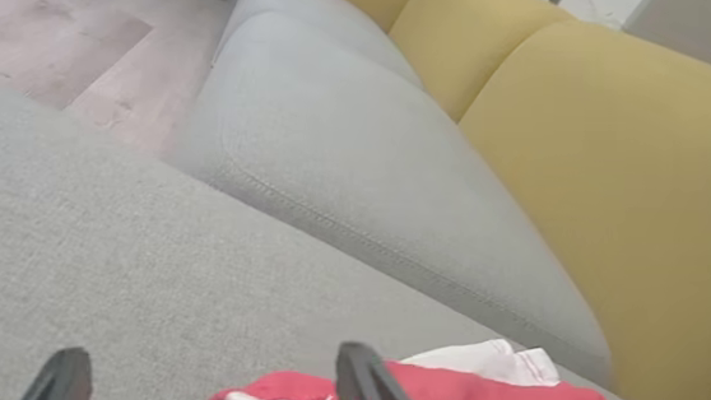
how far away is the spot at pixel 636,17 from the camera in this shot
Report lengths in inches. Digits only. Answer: 76.2
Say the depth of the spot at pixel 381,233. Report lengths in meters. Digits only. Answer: 0.679
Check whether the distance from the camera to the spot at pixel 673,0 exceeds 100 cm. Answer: yes
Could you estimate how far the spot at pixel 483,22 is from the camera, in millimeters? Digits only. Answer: 1928
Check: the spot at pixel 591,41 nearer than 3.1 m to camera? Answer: yes
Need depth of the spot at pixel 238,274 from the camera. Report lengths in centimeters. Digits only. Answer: 35.4
